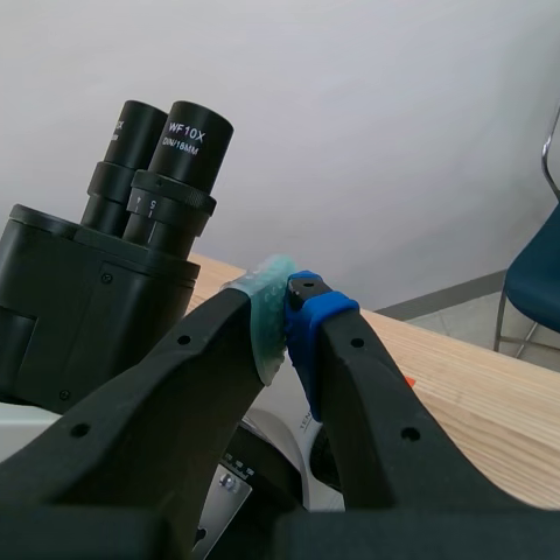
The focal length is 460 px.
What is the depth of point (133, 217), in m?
0.188
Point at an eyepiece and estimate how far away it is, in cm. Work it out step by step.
Position in the image: (172, 204)
Opposite edges: (155, 248), (202, 107)
Size in pixels = √((202 − 155)² + (248 − 107)²) = 149 px
True size ≈ 6.1 cm
Depth = focal length × true size ÷ size in pixels = 460 × 6.1 ÷ 149 = 18.8 cm
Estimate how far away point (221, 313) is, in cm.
10.0
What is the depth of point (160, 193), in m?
0.183
